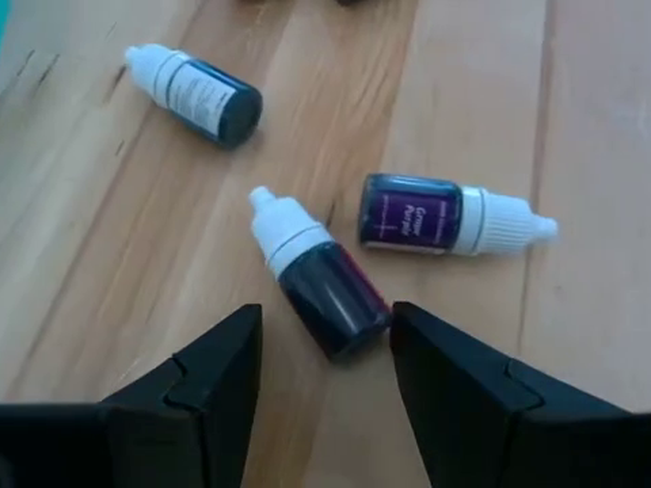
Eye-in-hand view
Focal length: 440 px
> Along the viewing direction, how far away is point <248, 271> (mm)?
around 119mm
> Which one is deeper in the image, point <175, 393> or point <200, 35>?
point <200, 35>
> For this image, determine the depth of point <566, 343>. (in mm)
around 114mm
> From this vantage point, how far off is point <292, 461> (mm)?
around 100mm
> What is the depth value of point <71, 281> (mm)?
around 115mm
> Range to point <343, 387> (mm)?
around 107mm
